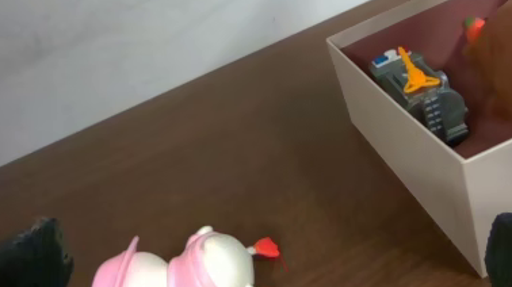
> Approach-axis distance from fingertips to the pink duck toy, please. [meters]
0.116 m
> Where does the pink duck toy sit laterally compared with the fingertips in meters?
0.052 m to the left
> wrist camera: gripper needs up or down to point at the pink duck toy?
down
